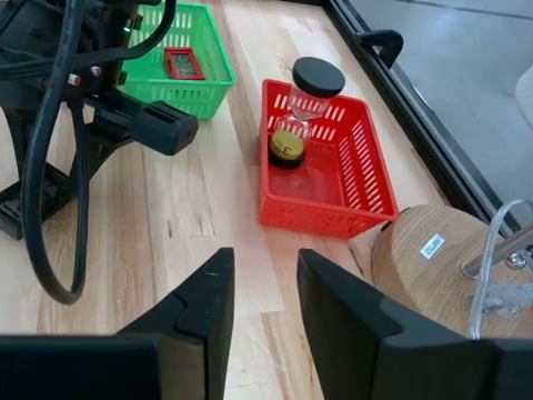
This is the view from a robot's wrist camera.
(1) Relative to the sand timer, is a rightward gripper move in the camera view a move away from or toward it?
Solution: Toward
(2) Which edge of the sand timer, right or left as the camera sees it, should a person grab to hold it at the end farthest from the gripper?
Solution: Right
